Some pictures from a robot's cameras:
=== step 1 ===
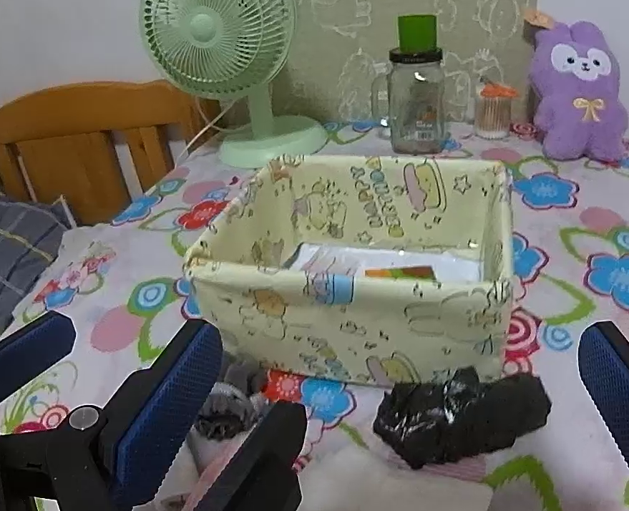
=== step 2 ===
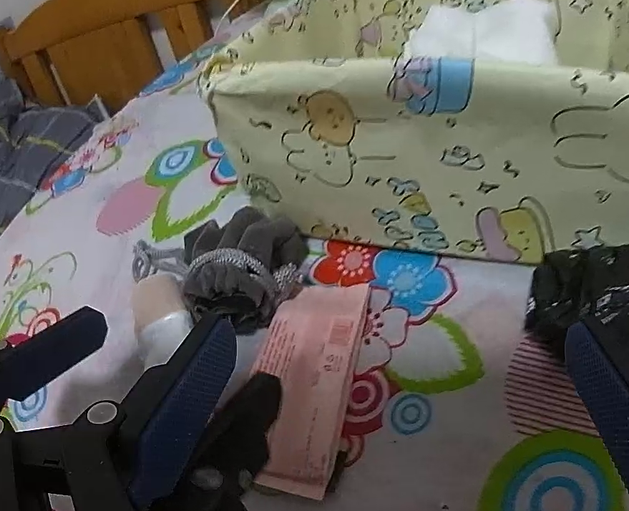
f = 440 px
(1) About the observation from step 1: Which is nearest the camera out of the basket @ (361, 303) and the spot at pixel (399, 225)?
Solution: The basket @ (361, 303).
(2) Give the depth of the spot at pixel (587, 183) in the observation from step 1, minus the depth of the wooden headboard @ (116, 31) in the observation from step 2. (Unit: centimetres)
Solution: -32.8 centimetres.
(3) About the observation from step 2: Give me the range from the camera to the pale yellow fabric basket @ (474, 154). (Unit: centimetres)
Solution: About 14.4 centimetres.
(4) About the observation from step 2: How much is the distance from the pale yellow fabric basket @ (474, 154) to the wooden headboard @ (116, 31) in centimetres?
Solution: About 90.0 centimetres.
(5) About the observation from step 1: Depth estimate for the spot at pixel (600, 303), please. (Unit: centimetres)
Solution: About 29.8 centimetres.
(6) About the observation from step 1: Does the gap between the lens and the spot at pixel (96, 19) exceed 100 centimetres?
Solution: No.
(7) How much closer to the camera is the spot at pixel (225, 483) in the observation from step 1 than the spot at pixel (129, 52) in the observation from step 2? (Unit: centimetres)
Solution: 72.0 centimetres.
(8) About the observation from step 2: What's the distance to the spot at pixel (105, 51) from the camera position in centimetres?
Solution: About 82.7 centimetres.
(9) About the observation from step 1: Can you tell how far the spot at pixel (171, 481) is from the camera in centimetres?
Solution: About 23.0 centimetres.
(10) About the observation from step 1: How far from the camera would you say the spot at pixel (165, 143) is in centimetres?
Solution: About 84.5 centimetres.
